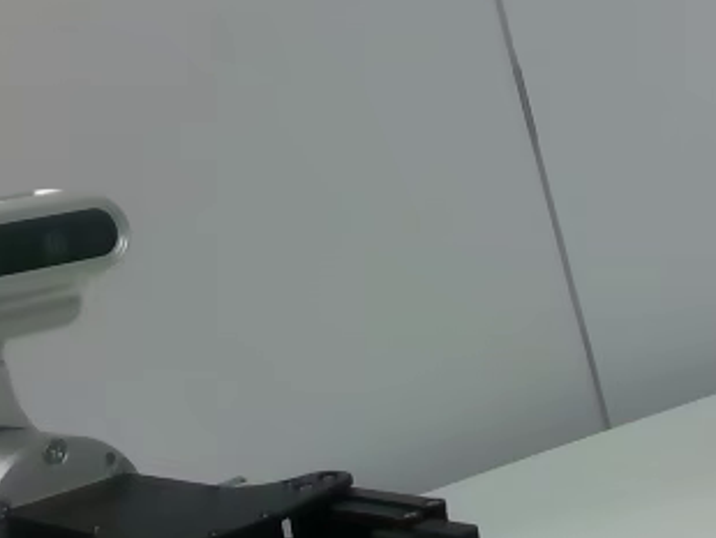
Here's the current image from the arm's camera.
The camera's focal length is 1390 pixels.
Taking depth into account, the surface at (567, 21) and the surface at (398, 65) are 11.5 cm apart.
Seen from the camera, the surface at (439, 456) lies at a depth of 95.5 cm.
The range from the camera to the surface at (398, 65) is 91.8 cm.
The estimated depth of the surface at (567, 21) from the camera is 92.7 cm.
